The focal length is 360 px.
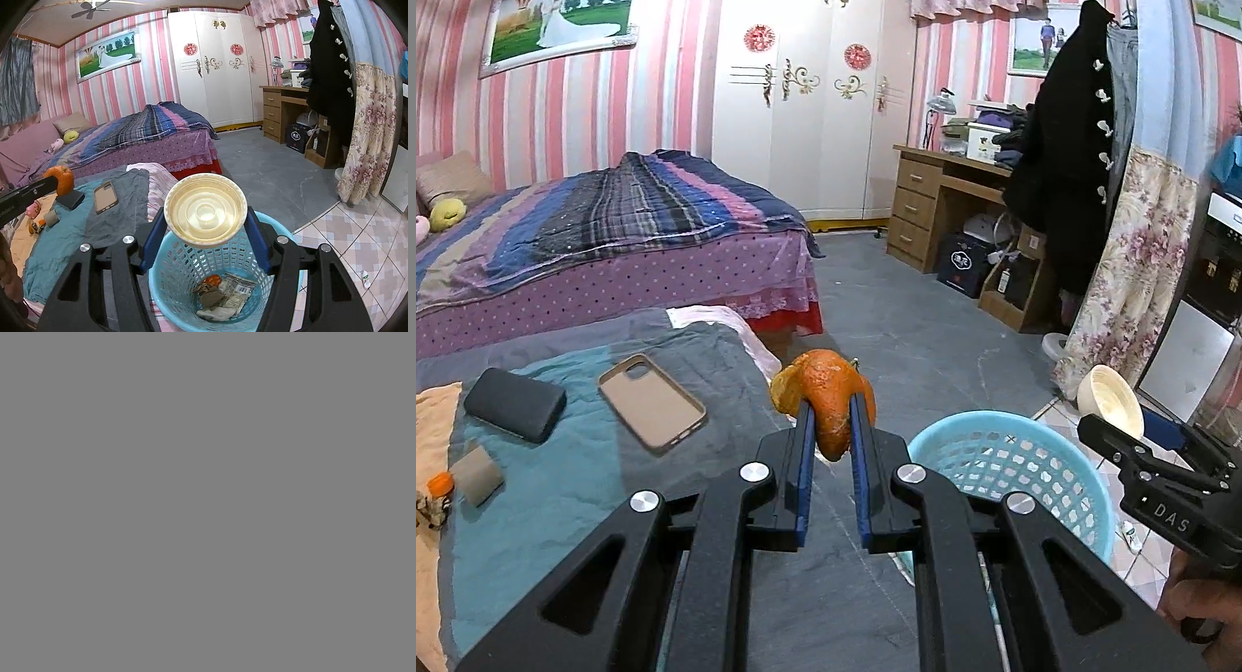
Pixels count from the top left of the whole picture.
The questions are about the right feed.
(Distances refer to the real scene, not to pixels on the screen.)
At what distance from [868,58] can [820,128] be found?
702 millimetres

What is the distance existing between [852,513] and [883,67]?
286.7cm

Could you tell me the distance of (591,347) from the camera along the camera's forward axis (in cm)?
40.1

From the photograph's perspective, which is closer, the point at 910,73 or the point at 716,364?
the point at 716,364

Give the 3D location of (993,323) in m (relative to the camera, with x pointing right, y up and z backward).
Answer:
(0.814, 0.058, -1.639)

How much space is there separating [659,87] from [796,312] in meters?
2.262

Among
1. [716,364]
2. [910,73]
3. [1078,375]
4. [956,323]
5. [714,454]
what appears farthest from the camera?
[910,73]

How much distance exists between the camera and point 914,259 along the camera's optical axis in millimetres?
2136

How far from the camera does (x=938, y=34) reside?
6.303ft

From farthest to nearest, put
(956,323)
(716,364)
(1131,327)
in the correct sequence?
(956,323) > (1131,327) > (716,364)

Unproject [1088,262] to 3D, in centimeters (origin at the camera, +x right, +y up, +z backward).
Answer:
(103.5, 28.1, -112.4)

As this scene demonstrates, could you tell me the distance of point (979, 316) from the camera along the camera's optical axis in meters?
1.677

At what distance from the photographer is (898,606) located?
0.201 m

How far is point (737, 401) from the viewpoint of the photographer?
0.359 meters

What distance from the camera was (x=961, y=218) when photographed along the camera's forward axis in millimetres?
1946

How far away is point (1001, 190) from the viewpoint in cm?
148.2

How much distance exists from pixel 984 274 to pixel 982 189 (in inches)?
18.07

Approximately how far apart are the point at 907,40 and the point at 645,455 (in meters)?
3.119

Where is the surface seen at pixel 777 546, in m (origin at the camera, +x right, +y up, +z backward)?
(-0.011, -0.045, -0.066)

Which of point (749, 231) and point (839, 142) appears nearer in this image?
point (749, 231)

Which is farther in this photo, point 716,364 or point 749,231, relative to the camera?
point 749,231

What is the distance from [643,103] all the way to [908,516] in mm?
2916

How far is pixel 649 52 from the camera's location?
173.7 cm
